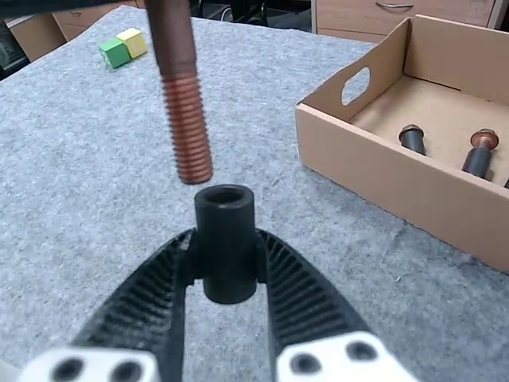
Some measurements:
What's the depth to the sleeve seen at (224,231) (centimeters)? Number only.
11.6

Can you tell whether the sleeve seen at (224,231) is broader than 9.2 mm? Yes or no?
yes

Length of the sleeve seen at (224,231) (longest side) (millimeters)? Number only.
41

